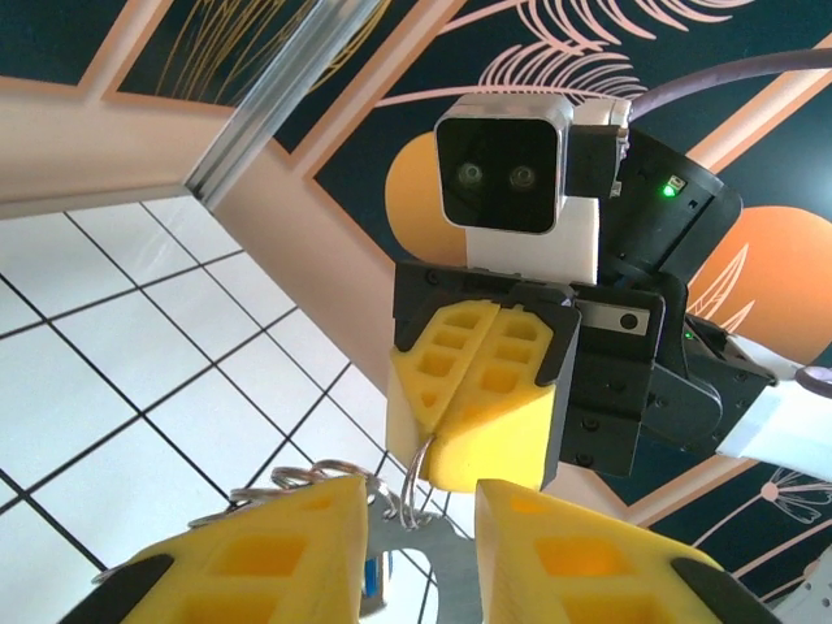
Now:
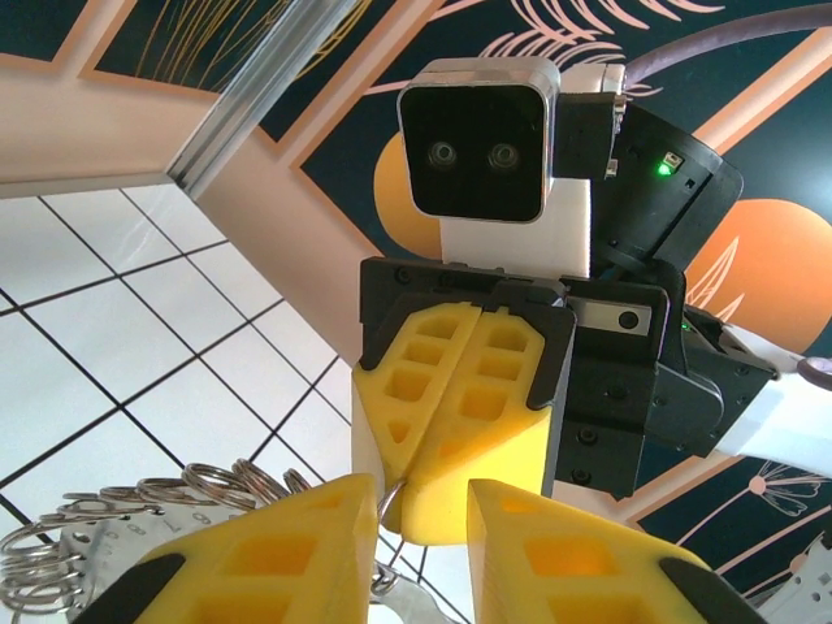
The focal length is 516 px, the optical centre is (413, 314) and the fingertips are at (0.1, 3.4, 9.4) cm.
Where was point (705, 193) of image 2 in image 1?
[707, 213]
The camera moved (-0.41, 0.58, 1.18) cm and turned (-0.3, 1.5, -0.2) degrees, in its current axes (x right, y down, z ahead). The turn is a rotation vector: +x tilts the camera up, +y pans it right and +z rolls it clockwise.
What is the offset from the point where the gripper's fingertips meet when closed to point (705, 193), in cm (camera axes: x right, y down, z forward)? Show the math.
Same point in image 1: (707, 213)
Lens distortion: small
Without the rotation = (707, 213) rotated by (0.3, -1.5, 0.2) degrees = (690, 213)
Parallax in y = 213 - 193 = 20 px
Pixels from centre = 213 - 314 = -101 px
Depth = (focal length · move down - pixels from centre · move ahead) / parallax = (516 · 0.58 - (-101) · 1.18) / 20 = (299.28 - (-119.18)) / 20 = 418.46 / 20 = 20.9 cm
Right of the camera ≈ 12.0 cm
Down from the camera ≈ -5.0 cm
Offset = (right, down, depth) - fingertips = (12.0, -5.0, 20.9) - (0.1, 3.4, 9.4) = (11.9, -8.4, 11.5) cm
Between the fingers? no
